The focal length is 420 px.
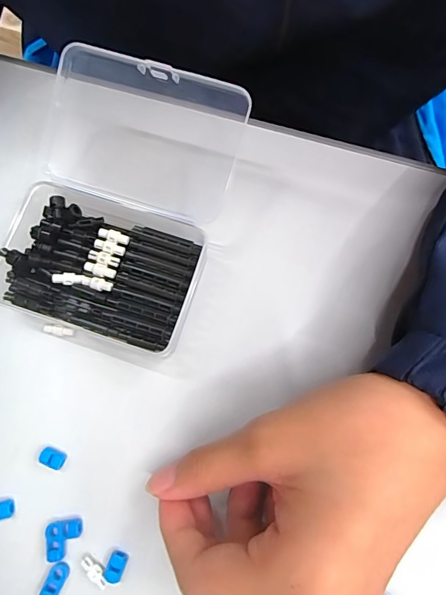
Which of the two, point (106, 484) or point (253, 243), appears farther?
point (253, 243)

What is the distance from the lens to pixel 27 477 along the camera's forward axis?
0.201 m

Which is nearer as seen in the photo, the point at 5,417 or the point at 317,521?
the point at 317,521

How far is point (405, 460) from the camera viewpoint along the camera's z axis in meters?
0.143

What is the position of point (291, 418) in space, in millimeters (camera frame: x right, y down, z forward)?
(26, 46, 159)

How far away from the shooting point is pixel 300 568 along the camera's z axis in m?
0.127

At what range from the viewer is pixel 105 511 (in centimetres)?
19.8

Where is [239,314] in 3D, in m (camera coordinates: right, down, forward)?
(0.009, 0.009, 0.220)

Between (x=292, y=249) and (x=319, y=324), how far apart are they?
0.043 meters

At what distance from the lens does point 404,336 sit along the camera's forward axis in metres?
0.167

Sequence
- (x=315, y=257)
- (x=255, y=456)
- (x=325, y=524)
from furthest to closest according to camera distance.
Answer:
(x=315, y=257) → (x=255, y=456) → (x=325, y=524)

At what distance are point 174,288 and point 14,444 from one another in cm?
11.1

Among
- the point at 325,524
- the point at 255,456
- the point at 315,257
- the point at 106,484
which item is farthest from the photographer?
the point at 315,257

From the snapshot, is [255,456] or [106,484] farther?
[106,484]

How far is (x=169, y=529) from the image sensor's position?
0.556ft

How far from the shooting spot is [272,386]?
0.688 ft

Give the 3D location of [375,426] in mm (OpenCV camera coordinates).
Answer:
(53, 44, 146)

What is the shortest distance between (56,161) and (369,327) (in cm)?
19.6

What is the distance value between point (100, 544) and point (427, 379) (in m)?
0.161

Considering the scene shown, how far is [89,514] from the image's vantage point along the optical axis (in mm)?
198

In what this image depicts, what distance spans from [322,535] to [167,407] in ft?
0.325

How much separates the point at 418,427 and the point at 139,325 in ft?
0.407

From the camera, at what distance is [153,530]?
0.195m
